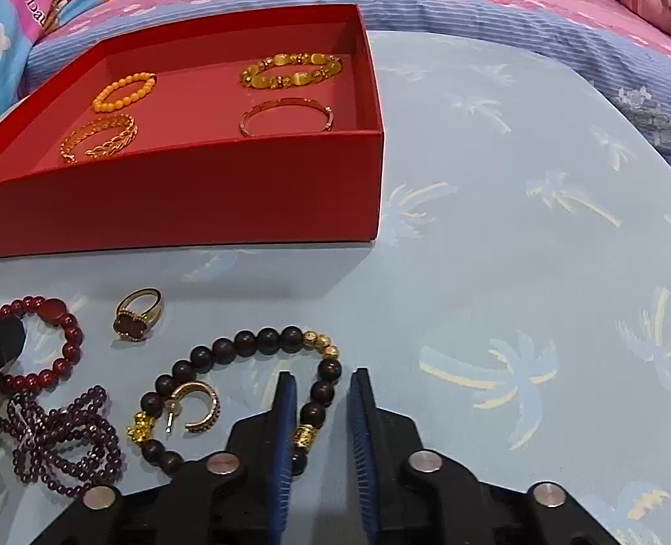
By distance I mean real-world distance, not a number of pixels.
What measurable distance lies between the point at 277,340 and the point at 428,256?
2.74 inches

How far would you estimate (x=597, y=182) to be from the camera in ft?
0.644

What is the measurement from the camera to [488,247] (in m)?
0.164

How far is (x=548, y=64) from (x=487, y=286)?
320 mm

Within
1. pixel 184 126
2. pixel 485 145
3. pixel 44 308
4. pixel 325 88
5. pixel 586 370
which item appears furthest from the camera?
pixel 325 88

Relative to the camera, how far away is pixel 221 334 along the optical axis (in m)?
0.141

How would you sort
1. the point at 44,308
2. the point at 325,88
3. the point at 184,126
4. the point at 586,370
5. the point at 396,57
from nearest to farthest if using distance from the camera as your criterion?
the point at 586,370
the point at 44,308
the point at 184,126
the point at 325,88
the point at 396,57

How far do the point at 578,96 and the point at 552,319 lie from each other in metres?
0.250

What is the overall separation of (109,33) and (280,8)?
0.899ft

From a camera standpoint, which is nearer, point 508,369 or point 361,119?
point 508,369

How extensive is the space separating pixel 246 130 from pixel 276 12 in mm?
147

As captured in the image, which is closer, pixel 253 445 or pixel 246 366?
pixel 253 445

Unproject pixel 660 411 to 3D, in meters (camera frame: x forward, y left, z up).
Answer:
(0.110, -0.124, -0.051)

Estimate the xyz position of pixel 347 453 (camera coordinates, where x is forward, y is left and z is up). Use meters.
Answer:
(0.113, -0.004, -0.054)

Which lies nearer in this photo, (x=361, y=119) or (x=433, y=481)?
(x=433, y=481)

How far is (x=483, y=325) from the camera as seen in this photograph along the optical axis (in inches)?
5.51

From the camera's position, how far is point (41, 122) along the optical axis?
0.230 meters

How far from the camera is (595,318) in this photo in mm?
139

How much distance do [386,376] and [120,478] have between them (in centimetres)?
9.5

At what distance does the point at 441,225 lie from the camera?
17.4cm

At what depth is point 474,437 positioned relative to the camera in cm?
11.4

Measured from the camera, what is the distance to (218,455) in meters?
0.077

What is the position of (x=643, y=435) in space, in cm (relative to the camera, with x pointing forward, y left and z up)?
(10.6, -11.1, -5.7)
